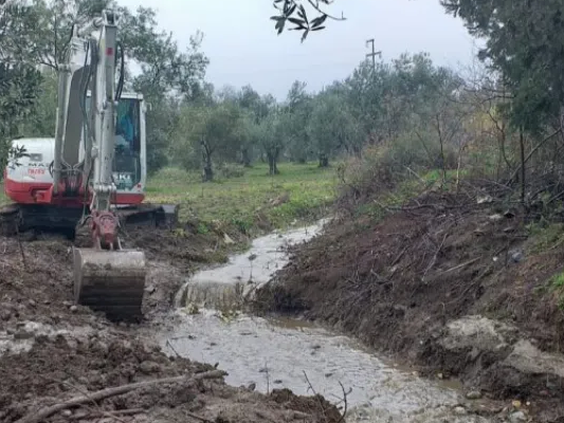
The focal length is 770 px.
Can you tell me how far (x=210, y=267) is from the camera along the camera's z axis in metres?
16.4

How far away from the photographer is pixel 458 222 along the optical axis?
40.8 ft

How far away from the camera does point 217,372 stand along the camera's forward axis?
619 cm

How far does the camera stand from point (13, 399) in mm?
5458

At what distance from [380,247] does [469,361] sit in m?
4.24

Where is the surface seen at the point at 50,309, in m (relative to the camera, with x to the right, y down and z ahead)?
(-2.90, 1.22, 9.60)

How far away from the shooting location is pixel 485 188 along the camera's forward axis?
1294cm

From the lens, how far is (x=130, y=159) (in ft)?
53.2

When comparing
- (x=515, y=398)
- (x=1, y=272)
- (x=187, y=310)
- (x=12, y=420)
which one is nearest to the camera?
(x=12, y=420)

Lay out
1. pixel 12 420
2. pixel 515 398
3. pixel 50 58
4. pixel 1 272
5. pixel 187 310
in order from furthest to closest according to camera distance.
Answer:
pixel 187 310 > pixel 1 272 > pixel 515 398 > pixel 50 58 > pixel 12 420

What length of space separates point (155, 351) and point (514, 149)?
813 centimetres

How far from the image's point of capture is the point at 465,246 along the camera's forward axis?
11637mm

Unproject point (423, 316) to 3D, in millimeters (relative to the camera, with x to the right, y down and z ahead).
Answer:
(1934, 1438, 10634)

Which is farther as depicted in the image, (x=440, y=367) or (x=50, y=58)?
(x=440, y=367)

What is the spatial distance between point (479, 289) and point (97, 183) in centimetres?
543

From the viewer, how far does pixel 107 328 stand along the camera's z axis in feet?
31.6

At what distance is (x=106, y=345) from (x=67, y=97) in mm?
6545

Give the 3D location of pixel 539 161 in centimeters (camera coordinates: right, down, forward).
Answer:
(412, -81, 1257)

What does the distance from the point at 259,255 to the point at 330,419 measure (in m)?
12.2

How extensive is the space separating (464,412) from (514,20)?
15.2 feet

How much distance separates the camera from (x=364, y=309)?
1186 cm

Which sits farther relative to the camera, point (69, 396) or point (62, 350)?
point (62, 350)

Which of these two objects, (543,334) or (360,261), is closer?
(543,334)
